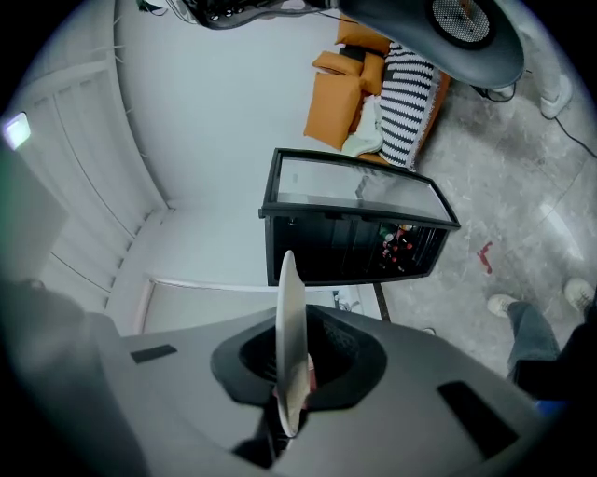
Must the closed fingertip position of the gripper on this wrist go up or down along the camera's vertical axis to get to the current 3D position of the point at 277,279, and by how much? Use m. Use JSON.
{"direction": "down", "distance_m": 0.143}

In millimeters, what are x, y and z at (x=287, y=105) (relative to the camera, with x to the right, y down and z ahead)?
(-121, -1142, 973)

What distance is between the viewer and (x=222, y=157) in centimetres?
128.2

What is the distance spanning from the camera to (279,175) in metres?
0.55

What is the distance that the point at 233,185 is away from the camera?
154.5 cm

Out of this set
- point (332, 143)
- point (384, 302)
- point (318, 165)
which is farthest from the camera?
point (384, 302)

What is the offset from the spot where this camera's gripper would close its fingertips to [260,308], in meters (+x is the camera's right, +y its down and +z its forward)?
(-0.382, 0.631, 1.131)

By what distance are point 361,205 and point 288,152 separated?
423mm

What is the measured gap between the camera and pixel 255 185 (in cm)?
157.2

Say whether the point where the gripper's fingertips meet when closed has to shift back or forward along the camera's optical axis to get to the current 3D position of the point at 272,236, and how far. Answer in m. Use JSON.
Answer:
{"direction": "forward", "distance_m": 0.433}

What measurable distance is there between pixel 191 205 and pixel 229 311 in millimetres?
1508

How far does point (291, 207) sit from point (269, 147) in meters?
1.17

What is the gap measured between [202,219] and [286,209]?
1.67 metres

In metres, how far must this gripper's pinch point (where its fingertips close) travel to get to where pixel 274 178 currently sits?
0.51

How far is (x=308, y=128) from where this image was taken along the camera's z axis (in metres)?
0.99

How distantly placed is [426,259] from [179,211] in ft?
9.10

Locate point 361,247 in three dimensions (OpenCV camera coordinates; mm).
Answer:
(423, 74, 963)

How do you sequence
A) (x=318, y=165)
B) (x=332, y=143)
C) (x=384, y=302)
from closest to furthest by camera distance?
(x=318, y=165) → (x=332, y=143) → (x=384, y=302)

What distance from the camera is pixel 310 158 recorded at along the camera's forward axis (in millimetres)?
638

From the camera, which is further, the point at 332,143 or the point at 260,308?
the point at 260,308

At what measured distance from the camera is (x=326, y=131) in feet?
3.00

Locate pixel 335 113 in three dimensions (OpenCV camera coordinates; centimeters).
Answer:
(23.4, -86.5, 79.4)

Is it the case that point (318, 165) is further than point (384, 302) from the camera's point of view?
No

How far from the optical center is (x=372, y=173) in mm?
666

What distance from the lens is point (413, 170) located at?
0.72 metres

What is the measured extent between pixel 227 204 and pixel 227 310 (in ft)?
4.25

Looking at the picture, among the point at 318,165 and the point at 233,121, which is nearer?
the point at 318,165
